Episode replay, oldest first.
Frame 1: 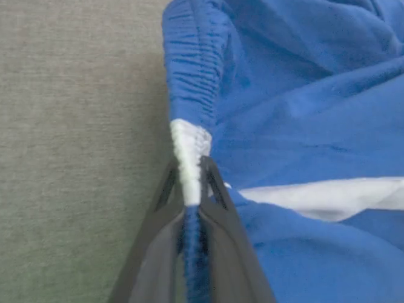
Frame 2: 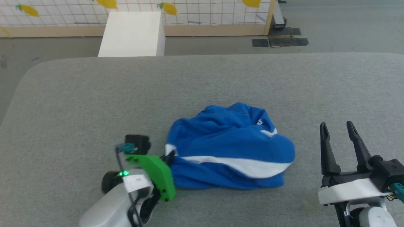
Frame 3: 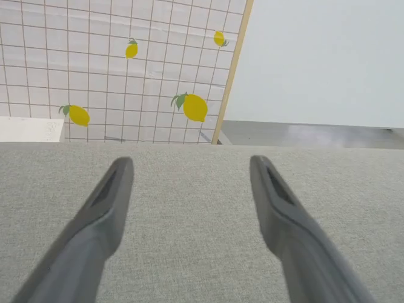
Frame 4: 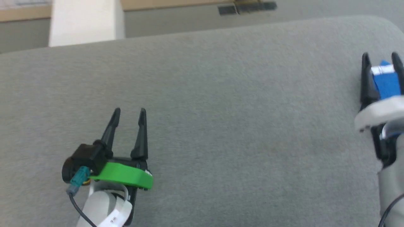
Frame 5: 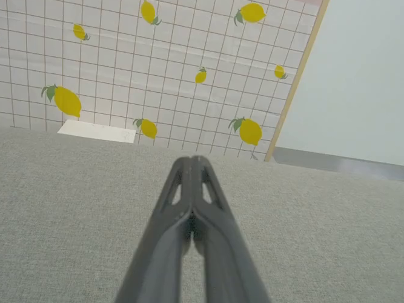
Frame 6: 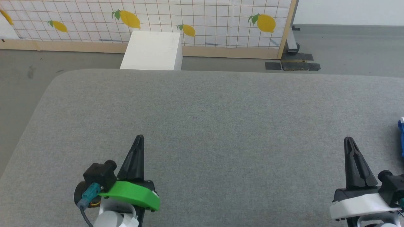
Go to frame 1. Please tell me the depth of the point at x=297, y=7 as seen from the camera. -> 12.1 cm
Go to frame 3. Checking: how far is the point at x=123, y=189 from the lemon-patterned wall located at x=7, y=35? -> 76.0 cm
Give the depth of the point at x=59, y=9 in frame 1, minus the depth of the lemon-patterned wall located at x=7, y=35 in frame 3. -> -49.8 cm
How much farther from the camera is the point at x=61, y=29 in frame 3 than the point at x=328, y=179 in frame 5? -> 19.3 cm
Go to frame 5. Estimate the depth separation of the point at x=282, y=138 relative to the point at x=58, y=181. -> 88.3 cm
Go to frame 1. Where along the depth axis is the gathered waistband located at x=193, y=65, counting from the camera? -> 9.8 cm
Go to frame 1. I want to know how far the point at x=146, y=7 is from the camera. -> 17.0 cm
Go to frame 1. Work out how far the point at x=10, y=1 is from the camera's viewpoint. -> 13.9 cm
